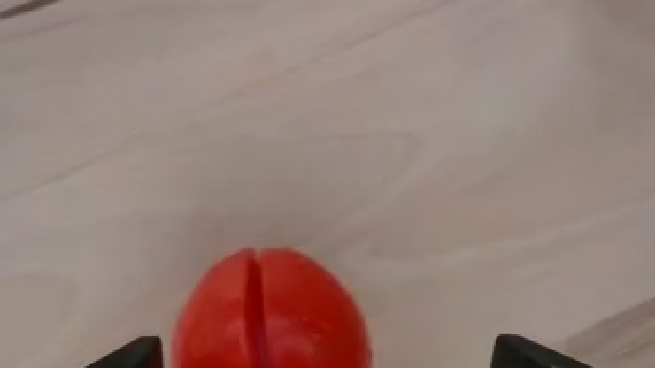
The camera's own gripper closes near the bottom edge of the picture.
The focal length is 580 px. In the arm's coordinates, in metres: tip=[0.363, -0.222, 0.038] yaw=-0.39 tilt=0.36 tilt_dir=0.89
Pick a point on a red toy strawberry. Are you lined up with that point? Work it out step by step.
Red toy strawberry: at (273, 340)
Where the gripper would land: (313, 358)
Offset right in the image ≈ -0.007 m
Offset up in the image ≈ 0.004 m
Image right, in the arm's axes = (cos(yaw), sin(yaw)) = (cos(-0.39), sin(-0.39)) = (0.925, -0.380)
Image up, in the arm's axes = (-sin(yaw), cos(yaw)) = (0.380, 0.925)
Move = offset right × image right + offset up × image up = -0.007 × (0.925, -0.380) + 0.004 × (0.380, 0.925) = (-0.005, 0.006) m
New position = tip + move = (0.363, -0.222) + (-0.005, 0.006) = (0.358, -0.216) m
Length of the move = √((-0.005)² + 0.006²) = 0.008 m
Lined up (within 0.02 m)? 0.008 < 0.02, so yes
